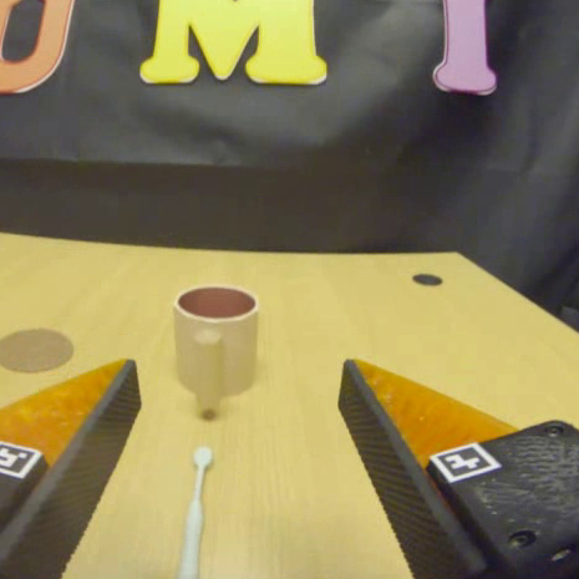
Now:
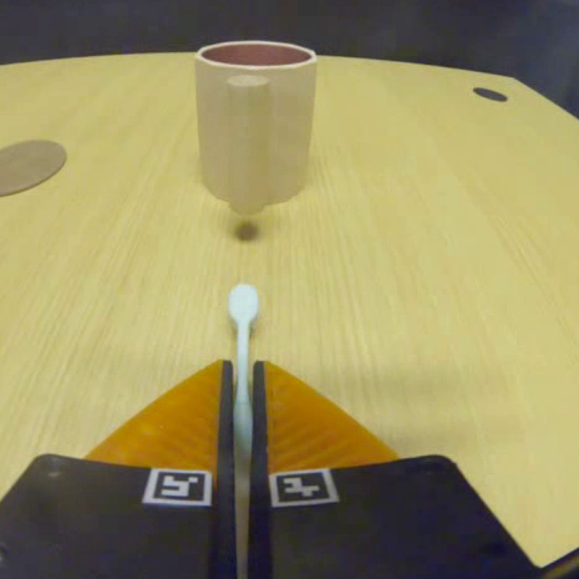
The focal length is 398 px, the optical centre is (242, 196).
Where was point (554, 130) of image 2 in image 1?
[483, 302]
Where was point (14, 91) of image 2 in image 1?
[19, 268]
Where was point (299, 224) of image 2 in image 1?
[246, 410]
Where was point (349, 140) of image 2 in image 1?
[292, 342]
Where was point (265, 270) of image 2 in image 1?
[220, 440]
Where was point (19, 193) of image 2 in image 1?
[38, 374]
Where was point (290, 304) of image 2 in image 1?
[235, 466]
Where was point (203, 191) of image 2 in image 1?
[178, 385]
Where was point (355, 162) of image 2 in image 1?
[294, 363]
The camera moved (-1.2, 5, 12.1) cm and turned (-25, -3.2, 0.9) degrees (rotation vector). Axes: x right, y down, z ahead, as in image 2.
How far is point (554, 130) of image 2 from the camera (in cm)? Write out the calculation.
Same point in image 1: (483, 302)
Lens distortion: too large to triangulate
Estimated depth: about 40.1 cm
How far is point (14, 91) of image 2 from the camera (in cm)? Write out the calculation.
Same point in image 1: (19, 268)
Lens distortion: too large to triangulate
Estimated depth: about 49.1 cm
